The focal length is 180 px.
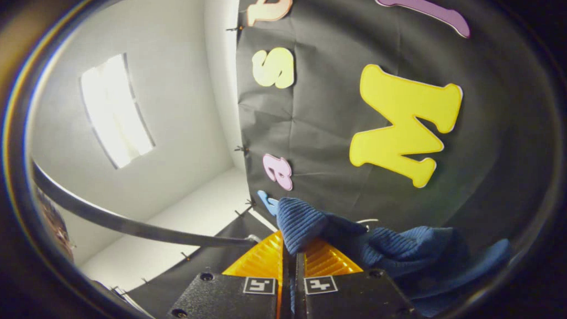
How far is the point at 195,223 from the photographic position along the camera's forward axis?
1.718m

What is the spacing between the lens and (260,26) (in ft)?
1.961

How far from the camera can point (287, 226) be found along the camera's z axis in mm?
122

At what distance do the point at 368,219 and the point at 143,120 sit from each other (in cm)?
189.6

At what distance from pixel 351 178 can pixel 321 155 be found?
15.0 cm

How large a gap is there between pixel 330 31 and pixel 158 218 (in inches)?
99.57

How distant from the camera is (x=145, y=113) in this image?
1303mm

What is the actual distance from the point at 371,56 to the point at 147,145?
1.831 meters

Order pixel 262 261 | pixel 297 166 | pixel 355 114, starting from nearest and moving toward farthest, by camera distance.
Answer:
pixel 262 261, pixel 355 114, pixel 297 166

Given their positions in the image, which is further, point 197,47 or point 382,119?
point 197,47

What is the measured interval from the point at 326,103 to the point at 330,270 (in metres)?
0.578

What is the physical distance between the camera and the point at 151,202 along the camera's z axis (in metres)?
1.670

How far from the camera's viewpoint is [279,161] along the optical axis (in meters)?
0.868

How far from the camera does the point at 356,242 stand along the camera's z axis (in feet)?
0.382

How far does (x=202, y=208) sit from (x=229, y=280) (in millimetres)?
2150

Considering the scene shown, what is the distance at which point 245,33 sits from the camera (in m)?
0.686

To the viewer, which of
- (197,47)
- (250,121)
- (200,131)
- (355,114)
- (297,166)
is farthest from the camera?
(200,131)

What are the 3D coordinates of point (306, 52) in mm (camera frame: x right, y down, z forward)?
(78, -440, 530)

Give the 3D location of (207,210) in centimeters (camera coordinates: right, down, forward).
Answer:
(-89.5, 67.9, 187.2)

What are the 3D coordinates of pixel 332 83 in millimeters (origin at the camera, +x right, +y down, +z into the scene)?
(157, -283, 516)

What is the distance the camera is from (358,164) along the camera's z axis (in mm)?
554

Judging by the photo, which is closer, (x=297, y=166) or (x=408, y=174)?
(x=408, y=174)
